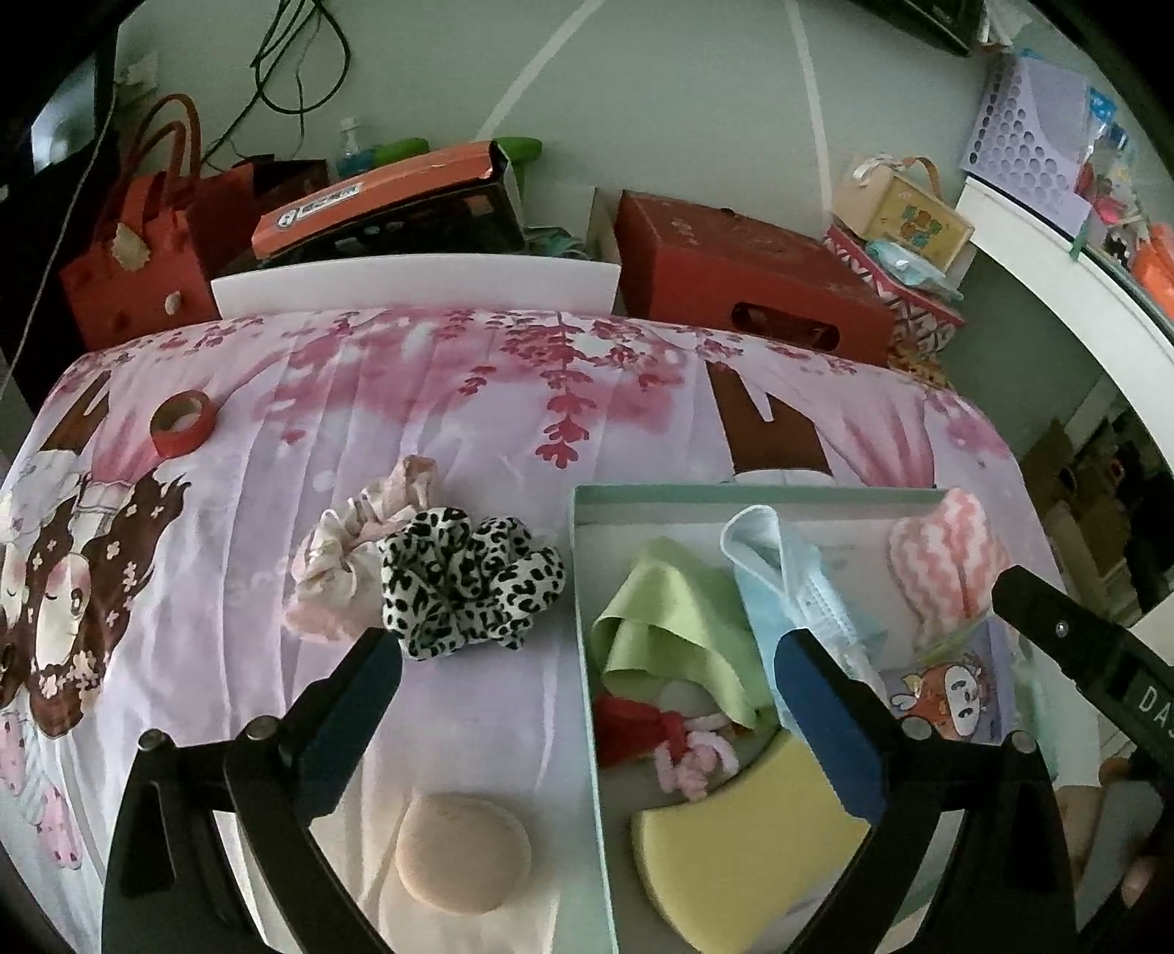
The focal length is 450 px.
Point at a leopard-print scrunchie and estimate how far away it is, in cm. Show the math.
Location: (458, 584)
Opposite edges: (465, 513), (479, 642)
Size in pixels = √((479 − 465)² + (642 − 513)²) = 130 px
Real size ≈ 5.2 cm
Depth = focal length × real size / size in pixels = 450 × 5.2 / 130 = 18.0 cm
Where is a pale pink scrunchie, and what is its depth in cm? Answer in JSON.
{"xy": [336, 597], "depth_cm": 14.8}
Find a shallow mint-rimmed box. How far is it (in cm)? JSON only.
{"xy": [613, 518], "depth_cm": 22.1}
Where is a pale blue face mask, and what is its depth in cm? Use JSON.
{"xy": [780, 574], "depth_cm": 15.4}
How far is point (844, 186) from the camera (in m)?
0.474
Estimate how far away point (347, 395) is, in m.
0.257
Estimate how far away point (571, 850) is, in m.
0.135
